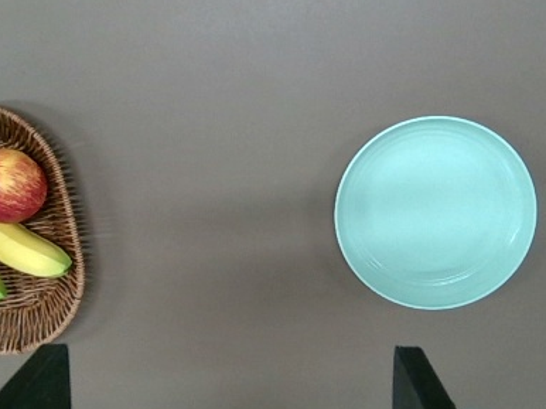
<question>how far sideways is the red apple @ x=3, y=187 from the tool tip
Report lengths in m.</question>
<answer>0.244 metres left</answer>
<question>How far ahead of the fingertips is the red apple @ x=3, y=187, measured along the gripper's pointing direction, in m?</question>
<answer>Approx. 0.360 metres</answer>
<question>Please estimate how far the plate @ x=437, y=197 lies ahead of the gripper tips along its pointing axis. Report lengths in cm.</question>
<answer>Approx. 39.5 centimetres</answer>
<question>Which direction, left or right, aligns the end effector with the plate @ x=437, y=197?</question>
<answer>Right</answer>
